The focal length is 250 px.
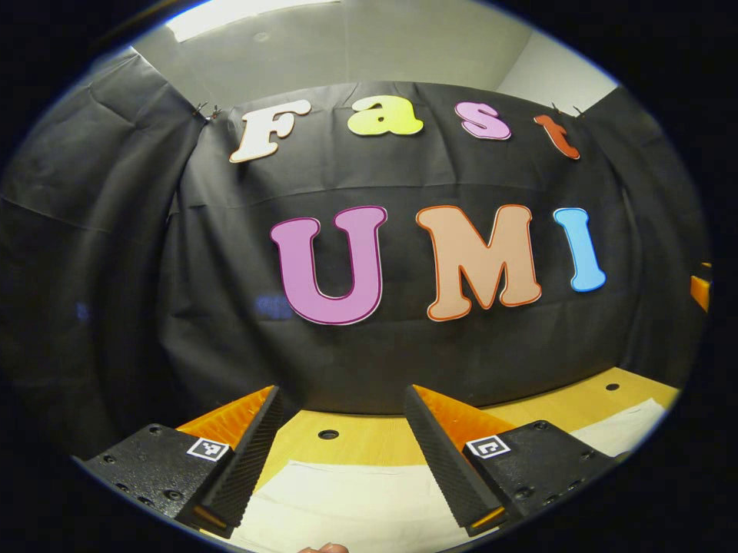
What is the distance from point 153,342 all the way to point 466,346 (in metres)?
0.910

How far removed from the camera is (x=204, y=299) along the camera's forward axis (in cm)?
59.3

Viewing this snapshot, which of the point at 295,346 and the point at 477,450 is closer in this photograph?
the point at 477,450

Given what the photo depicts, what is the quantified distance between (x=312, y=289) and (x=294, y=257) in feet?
0.334

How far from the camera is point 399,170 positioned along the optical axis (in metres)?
0.576

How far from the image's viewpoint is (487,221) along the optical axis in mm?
546

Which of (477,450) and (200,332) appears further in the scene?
(200,332)

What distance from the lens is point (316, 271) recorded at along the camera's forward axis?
0.590 metres

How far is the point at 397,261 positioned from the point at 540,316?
1.333 feet

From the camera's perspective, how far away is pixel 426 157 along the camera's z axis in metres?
0.575

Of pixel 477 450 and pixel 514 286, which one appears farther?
pixel 514 286

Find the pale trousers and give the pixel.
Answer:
(345, 507)

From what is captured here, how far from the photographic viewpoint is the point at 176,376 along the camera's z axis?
21.70 inches

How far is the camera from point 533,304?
51.9 centimetres

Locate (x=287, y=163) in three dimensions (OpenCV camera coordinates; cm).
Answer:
(-22.8, -37.4, 61.6)

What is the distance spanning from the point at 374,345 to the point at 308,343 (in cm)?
17.0

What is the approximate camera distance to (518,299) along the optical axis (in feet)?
1.718

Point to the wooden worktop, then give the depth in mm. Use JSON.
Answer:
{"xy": [360, 442], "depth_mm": 454}

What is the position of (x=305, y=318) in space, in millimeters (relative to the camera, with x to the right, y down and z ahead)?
(-158, 119, 592)
